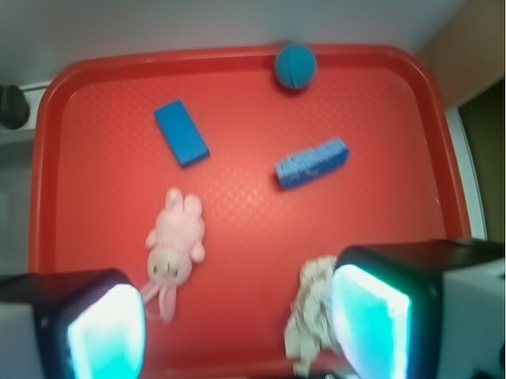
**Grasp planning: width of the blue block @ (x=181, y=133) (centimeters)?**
2.9

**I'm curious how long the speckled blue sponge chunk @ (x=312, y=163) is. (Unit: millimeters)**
70

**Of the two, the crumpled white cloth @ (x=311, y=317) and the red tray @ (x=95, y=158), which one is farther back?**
red tray

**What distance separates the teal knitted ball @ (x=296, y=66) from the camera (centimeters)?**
24.8

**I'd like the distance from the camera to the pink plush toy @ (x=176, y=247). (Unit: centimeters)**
20.9

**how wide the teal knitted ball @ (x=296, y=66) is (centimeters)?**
4.1

